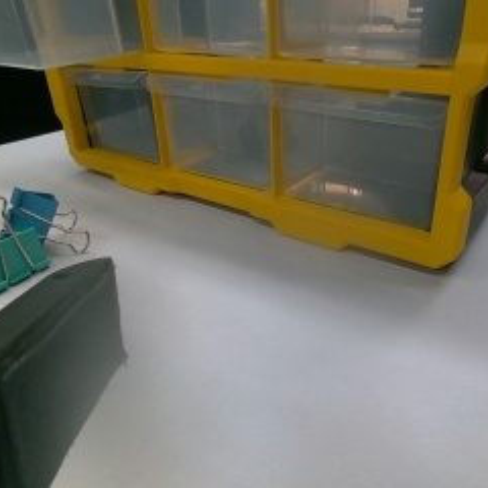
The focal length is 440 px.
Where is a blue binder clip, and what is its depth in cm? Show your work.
Position in the image: (31, 212)
Edge pixels: (10, 204), (87, 231)
Span in pixels = √((87 − 10)² + (231 − 204)²) = 82 px
True span ≈ 5.7 cm
Distance = focal length × true span ÷ span in pixels = 440 × 5.7 ÷ 82 = 30.6 cm
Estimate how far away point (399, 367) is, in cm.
20.8
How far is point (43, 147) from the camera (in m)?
0.538
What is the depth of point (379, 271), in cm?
28.1
